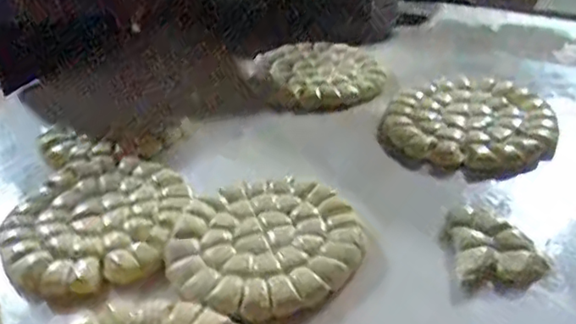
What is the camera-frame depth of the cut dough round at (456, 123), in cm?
109.6
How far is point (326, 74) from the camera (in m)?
1.23
